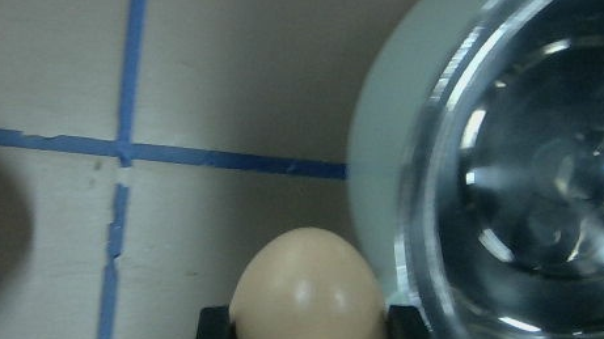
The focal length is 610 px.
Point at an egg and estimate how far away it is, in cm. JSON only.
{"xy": [307, 306], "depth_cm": 14.3}
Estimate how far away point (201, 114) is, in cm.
36.4
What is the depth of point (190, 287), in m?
0.38
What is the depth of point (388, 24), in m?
0.36
